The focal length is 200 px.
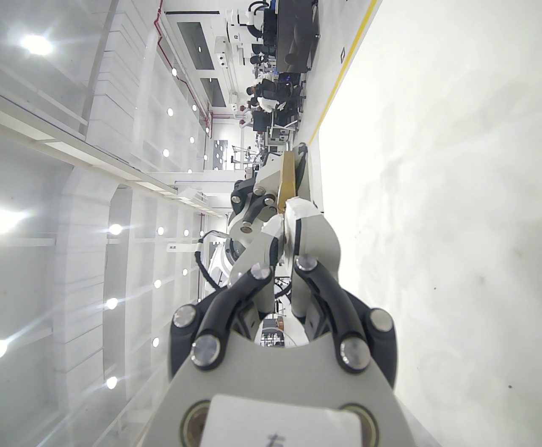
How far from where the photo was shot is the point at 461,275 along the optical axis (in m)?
0.185

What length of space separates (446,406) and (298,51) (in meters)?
4.002

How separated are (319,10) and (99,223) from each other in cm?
461.8

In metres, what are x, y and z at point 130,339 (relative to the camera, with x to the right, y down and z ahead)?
(-2.584, 2.286, 3.380)

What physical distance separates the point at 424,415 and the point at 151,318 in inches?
197.23

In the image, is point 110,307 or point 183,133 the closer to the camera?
point 110,307

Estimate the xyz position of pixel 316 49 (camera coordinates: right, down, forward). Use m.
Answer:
(0.659, -2.620, 3.214)

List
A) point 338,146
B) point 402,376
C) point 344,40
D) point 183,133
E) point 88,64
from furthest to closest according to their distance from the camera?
point 183,133 > point 88,64 > point 344,40 > point 338,146 > point 402,376

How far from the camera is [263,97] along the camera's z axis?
153.18 inches

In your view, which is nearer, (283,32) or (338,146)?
(338,146)

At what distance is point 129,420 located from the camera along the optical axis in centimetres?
304.0

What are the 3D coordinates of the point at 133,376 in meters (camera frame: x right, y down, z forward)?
(-2.548, 2.968, 3.331)

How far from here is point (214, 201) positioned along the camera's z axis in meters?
6.151

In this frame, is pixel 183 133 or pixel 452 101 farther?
pixel 183 133

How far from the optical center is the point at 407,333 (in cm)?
26.0

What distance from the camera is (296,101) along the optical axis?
3.974 metres

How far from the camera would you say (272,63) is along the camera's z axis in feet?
11.823

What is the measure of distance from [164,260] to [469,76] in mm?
5271

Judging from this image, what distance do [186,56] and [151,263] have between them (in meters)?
5.336

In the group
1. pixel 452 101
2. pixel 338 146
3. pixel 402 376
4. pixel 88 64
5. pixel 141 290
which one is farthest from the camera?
pixel 141 290

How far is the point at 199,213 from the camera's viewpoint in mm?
6342

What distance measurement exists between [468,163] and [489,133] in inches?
1.11

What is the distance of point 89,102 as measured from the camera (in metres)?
2.748
